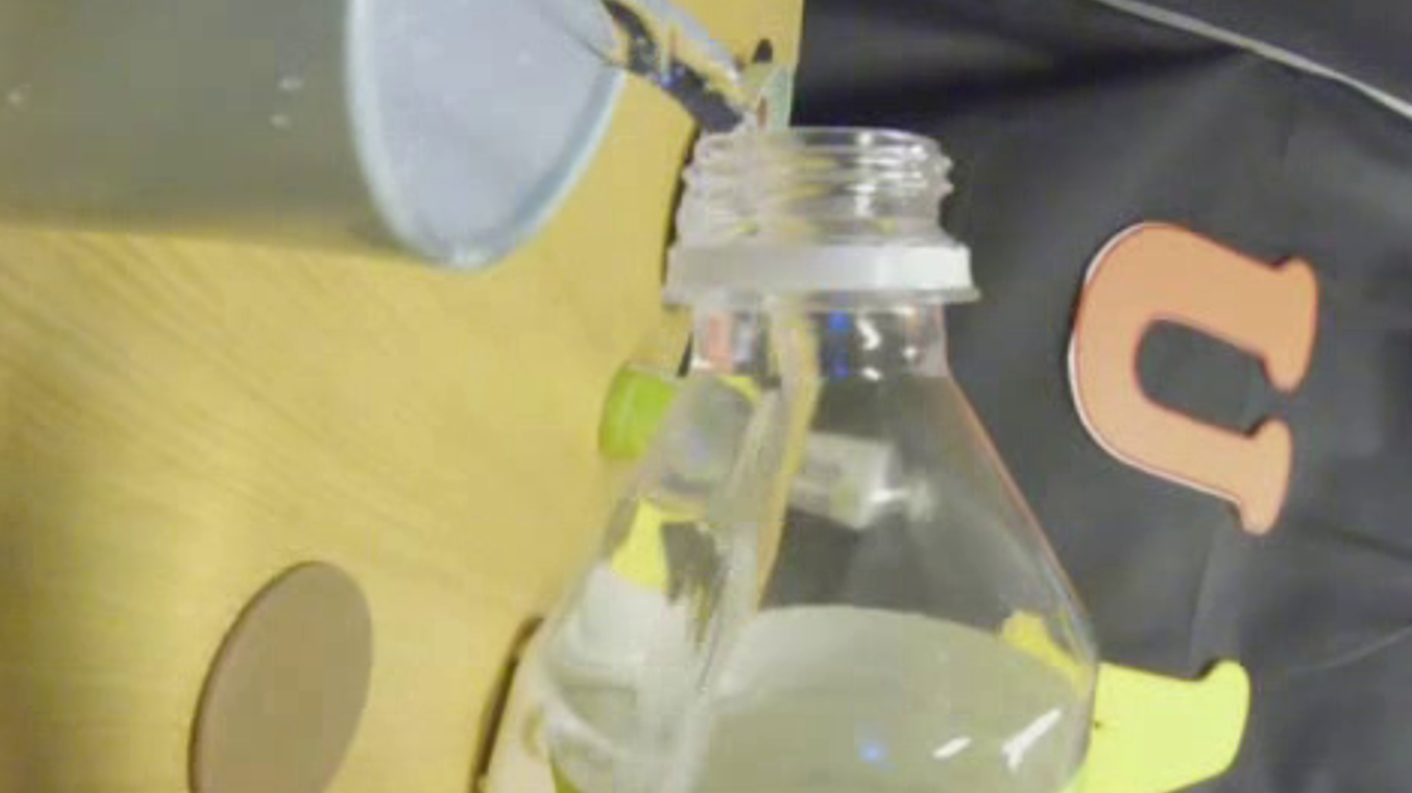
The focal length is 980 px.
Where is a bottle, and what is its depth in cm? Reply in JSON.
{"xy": [813, 643], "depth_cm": 9.2}
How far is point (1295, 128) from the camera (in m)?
1.009
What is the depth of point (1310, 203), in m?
0.998
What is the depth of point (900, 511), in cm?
9.6
